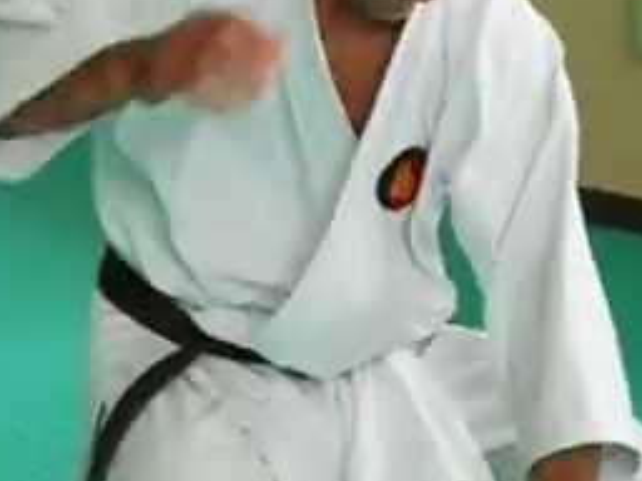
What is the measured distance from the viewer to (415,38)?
2055mm

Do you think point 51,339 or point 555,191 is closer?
point 555,191

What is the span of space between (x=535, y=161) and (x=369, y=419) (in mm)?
401

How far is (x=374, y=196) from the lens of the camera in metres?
2.08

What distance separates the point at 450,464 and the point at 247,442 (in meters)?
0.26

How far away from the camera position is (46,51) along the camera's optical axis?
194 centimetres

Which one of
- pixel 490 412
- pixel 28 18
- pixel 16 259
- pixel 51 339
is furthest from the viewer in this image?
pixel 16 259

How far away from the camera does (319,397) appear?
2240 mm

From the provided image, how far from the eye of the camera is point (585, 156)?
407 cm

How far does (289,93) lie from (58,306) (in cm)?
163

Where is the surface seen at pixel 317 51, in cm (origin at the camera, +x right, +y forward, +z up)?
(0, 203, 21)

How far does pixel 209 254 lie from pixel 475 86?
0.37 m

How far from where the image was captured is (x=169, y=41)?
182cm

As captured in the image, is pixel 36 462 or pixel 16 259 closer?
pixel 36 462

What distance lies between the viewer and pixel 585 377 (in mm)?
1994

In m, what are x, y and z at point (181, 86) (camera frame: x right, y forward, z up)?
(-0.14, 1.79, 0.15)

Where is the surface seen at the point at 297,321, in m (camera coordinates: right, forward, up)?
(-0.03, 2.12, -0.10)

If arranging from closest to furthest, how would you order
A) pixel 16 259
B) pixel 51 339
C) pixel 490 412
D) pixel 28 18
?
pixel 28 18 < pixel 490 412 < pixel 51 339 < pixel 16 259

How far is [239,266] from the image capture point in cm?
214

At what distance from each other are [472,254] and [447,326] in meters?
0.31

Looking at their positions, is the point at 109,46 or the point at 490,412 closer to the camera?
the point at 109,46

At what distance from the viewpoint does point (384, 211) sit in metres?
2.10

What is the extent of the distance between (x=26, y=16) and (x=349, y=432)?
66 cm
